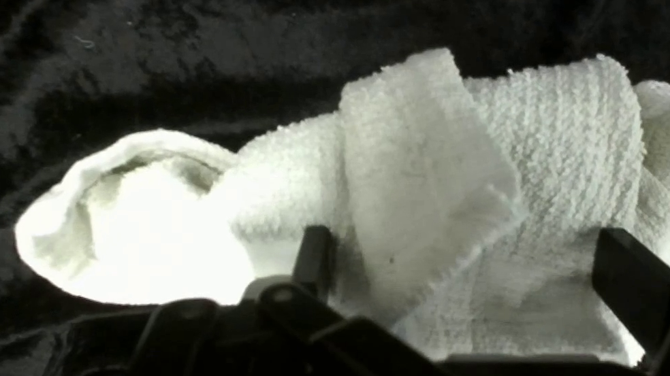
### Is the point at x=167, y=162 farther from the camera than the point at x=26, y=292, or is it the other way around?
point at x=26, y=292

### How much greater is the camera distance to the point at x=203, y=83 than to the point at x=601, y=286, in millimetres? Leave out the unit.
31

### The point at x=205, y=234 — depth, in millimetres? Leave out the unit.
171

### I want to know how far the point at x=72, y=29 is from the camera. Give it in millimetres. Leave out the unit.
177

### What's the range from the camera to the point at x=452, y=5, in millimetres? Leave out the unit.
167

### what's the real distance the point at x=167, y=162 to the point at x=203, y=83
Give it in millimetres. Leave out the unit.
32

